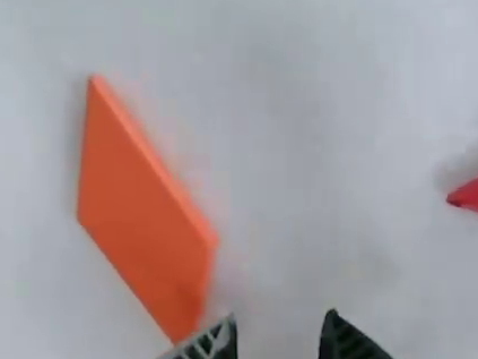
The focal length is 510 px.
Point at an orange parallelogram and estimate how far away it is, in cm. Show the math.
Pixel: (142, 218)
Edge pixels: (94, 239), (176, 180)
Apparent size = √((176 − 94)² + (239 − 180)²) = 101 px
Physical size ≈ 2.8 cm
Distance from the camera = focal length × physical size ÷ apparent size = 510 × 2.8 ÷ 101 = 14.1 cm
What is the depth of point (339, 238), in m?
0.138
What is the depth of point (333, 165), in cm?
13.2
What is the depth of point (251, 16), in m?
0.122
